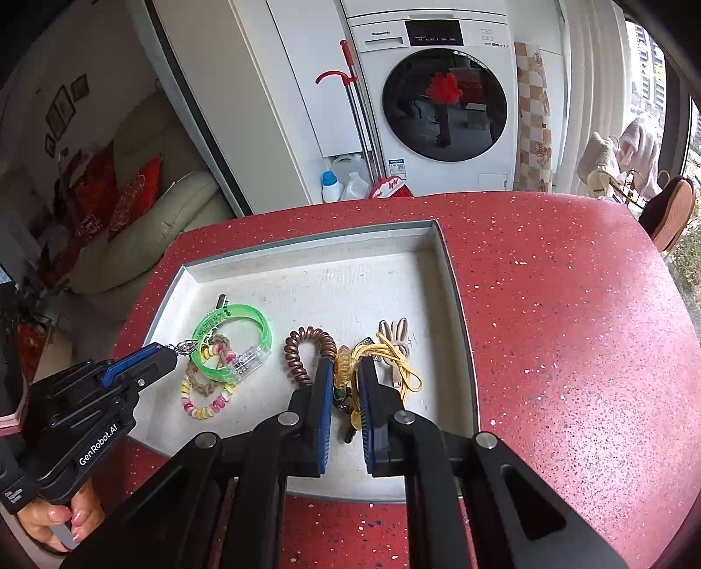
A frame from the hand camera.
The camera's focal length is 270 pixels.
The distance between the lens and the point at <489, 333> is 184 mm.
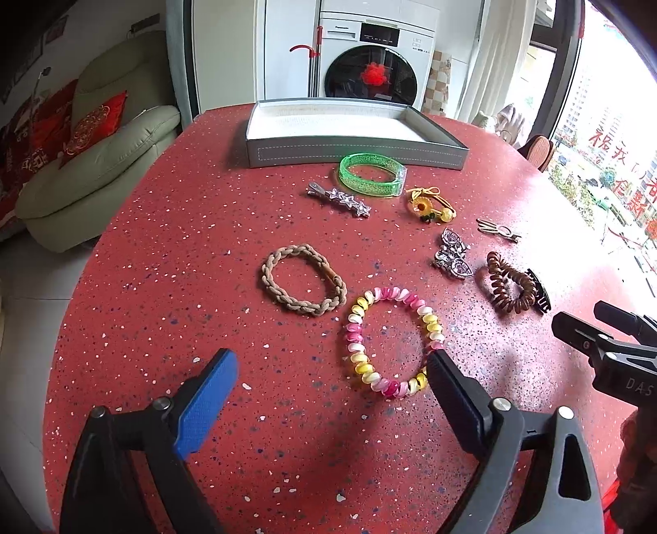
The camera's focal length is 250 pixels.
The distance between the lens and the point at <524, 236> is 233 mm.
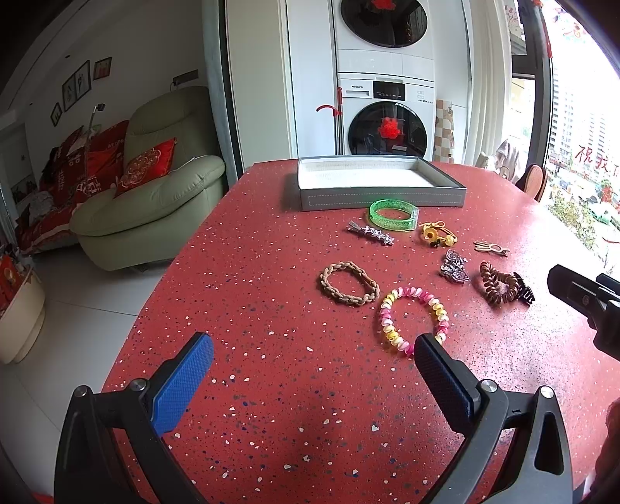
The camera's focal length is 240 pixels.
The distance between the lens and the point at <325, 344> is 183 mm.
